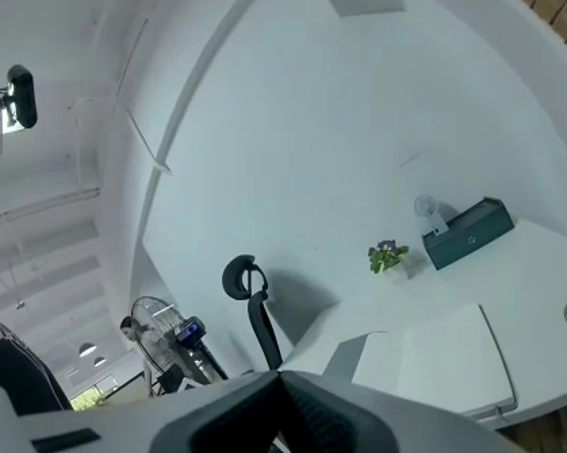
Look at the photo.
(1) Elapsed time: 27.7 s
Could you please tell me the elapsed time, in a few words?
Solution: 27.7 seconds
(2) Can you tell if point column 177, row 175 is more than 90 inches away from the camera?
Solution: no
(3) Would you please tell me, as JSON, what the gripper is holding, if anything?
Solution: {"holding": null}
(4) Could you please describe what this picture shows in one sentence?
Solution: It is a tilted view of a bright office-like room with white walls, showing a white desk with a small potted plant and a dark green box on it, a black chair with a headrest, and a person in the background.
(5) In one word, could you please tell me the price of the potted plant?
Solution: Unknown
